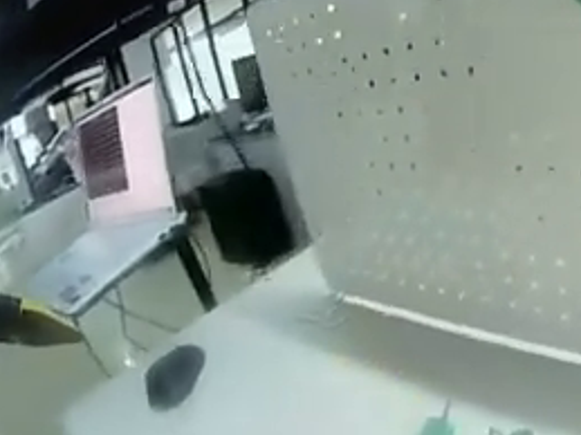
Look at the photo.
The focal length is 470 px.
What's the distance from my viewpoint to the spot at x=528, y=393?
33.3 cm.
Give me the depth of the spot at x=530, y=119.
29.2 cm.
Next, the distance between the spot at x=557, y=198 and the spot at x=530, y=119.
6.1 cm.
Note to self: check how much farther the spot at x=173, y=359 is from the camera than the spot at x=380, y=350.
8.6 cm.
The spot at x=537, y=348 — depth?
37.0 cm.
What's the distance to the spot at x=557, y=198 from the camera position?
29.9 cm.
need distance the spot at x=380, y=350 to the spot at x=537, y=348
15.9 cm.
